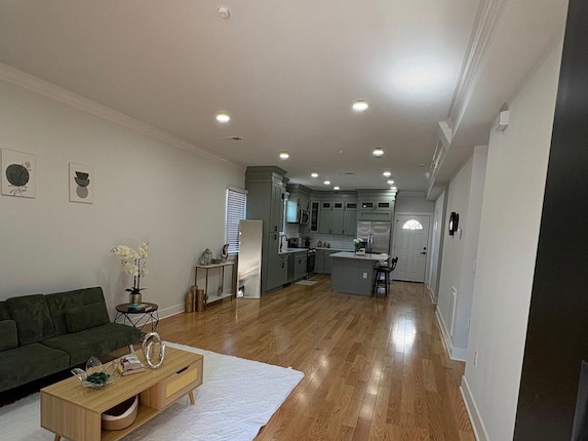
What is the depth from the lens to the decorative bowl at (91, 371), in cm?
221.9
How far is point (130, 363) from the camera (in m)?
2.398
